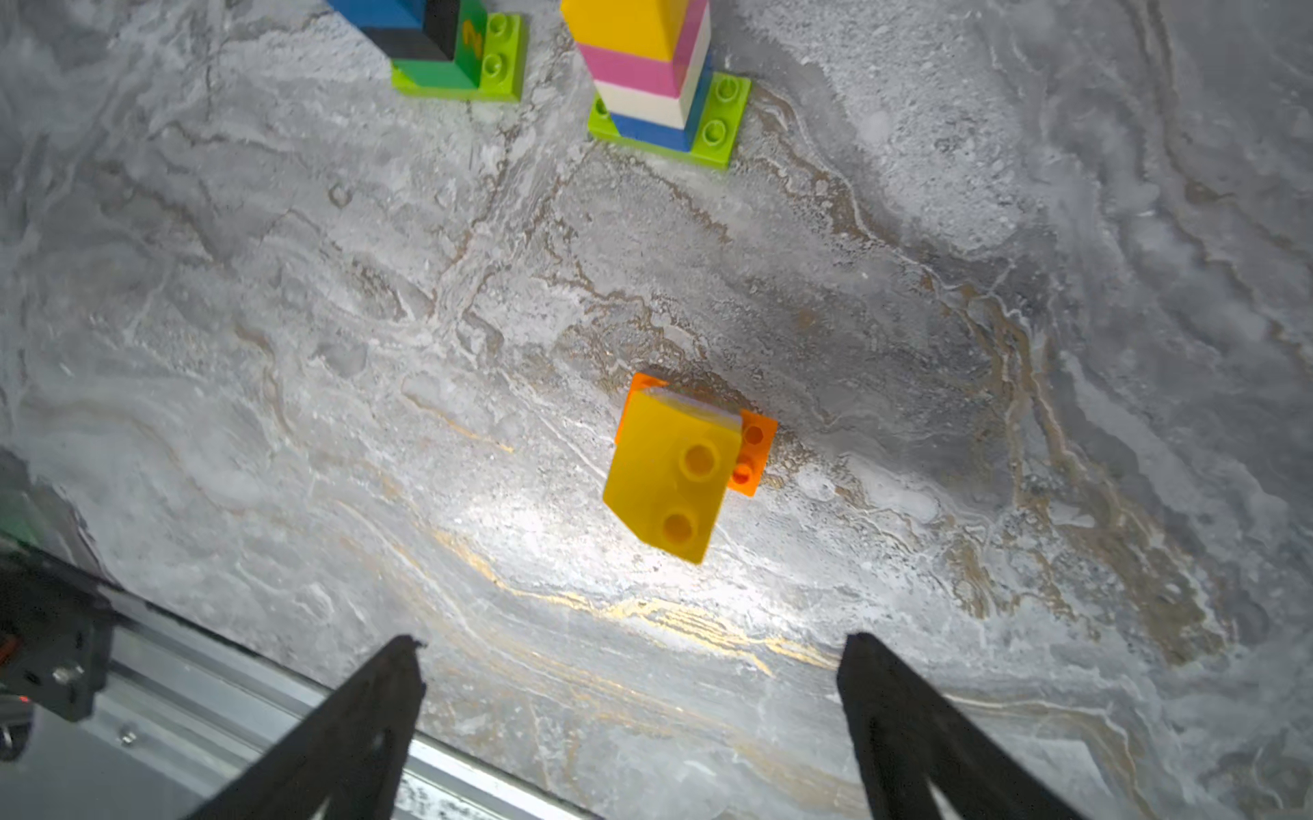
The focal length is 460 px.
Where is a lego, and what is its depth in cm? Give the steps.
Location: (636, 26)
Edges: (569, 30), (680, 30)
Span in the image = 680 - 569 = 111 px
True span ~ 3.3 cm
Distance from the camera = focal length * true span / span in the image = 460 * 3.3 / 111 = 13.7 cm
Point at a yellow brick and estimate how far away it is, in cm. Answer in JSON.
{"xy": [677, 448], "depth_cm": 10.9}
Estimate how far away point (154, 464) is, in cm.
27.4
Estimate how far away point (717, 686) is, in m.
0.209
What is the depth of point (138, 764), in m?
0.282
